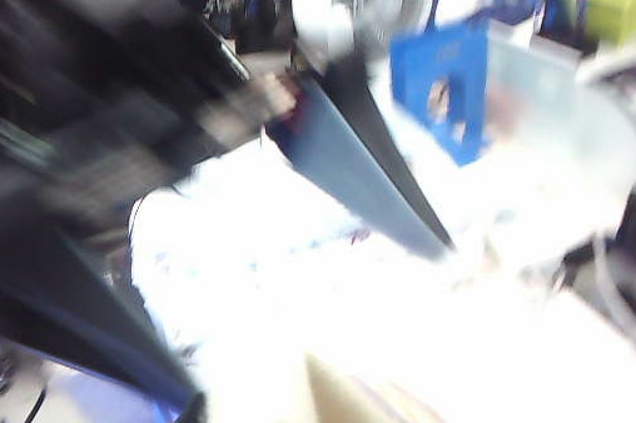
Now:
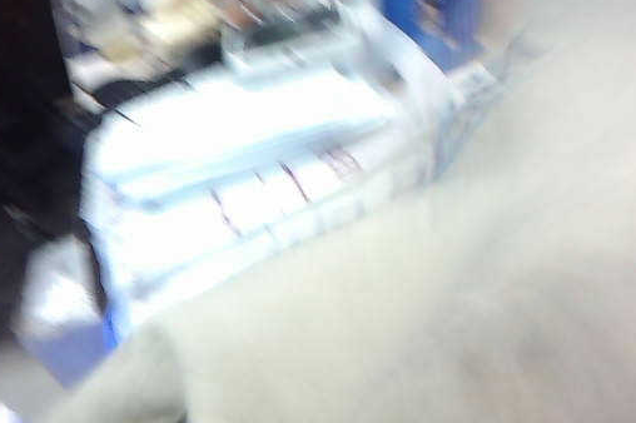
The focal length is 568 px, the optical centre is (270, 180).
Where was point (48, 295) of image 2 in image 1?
hidden
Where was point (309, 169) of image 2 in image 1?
[334, 252]
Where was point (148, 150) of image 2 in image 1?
[193, 227]
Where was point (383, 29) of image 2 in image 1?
[400, 123]
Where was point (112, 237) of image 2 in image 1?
[159, 304]
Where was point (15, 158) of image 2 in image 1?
hidden
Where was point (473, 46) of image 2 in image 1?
[479, 138]
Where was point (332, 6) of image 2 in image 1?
hidden
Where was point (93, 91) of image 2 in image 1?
hidden
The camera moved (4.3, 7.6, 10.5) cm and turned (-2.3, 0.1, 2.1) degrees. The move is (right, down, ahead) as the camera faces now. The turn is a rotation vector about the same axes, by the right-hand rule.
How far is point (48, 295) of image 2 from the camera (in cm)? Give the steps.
Same point in image 1: hidden, so can't triangulate
Depth by eye ≈ 131.3 cm
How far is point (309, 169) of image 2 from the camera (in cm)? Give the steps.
Same point in image 1: (334, 252)
Lens distortion: small
With the camera's turn undone = (334, 252) rotated by (2.3, -0.1, -2.1) degrees = (335, 227)
Disparity in y = 227 - 169 = 58 px
Pixels from centre = 227 - 180 = 47 px
Depth = (focal length * move down - pixels from centre * move ahead) / disparity = (568 * 7.6 - 47 * 10.5) / 58 = (4316.8 - 493.5) / 58 = 3823.3 / 58 = 65.9 cm
